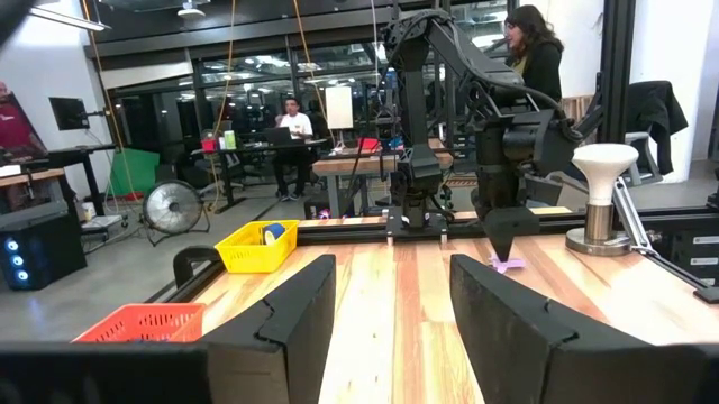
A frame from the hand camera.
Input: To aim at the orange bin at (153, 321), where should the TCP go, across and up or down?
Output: Adjust 266 millimetres left and 228 millimetres down.
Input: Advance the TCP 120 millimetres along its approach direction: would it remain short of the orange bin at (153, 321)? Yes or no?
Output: Yes
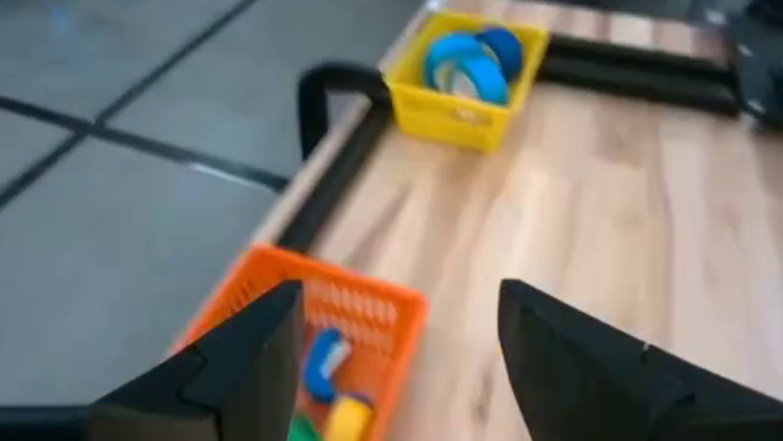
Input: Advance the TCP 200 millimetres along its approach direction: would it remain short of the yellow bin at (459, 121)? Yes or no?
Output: Yes
